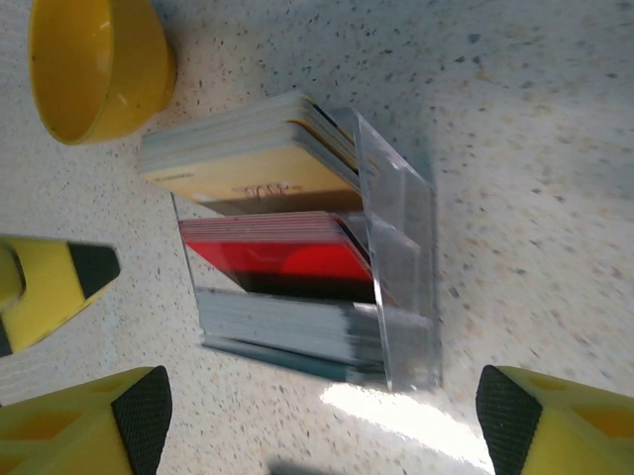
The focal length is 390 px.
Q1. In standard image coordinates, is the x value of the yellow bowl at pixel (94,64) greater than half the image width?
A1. no

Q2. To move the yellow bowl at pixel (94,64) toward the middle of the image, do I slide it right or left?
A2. right

